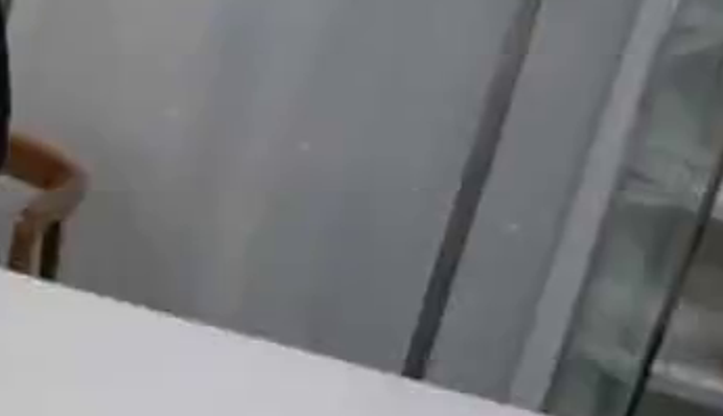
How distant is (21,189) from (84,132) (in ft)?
0.703

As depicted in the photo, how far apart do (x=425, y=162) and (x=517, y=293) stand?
1.514 feet

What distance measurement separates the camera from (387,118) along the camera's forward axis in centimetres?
191.8

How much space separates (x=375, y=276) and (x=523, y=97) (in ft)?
2.129

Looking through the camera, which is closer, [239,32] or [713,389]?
[713,389]

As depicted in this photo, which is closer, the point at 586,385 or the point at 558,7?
the point at 586,385

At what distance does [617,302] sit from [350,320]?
0.795 metres

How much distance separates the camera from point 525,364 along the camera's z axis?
190.7 cm

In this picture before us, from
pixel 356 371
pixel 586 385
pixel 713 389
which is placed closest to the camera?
pixel 356 371

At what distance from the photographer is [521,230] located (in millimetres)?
1941

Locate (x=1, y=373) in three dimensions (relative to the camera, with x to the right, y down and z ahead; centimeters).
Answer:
(-22.7, 10.6, 45.7)

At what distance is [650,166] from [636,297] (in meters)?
0.327

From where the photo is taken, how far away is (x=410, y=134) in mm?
1922

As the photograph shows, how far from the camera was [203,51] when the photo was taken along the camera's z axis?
1.893 meters

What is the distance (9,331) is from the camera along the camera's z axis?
1.711 feet

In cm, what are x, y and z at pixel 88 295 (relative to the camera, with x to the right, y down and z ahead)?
(-24.0, 8.0, 64.0)

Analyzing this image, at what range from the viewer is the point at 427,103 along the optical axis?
75.46 inches

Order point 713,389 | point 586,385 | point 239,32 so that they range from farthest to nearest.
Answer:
point 239,32, point 586,385, point 713,389

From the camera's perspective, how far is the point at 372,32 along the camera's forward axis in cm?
190.1

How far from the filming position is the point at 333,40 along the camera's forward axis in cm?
190.0

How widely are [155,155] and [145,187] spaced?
8.8 centimetres

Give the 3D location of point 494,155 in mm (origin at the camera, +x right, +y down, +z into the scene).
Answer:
(375, -144, 1927)
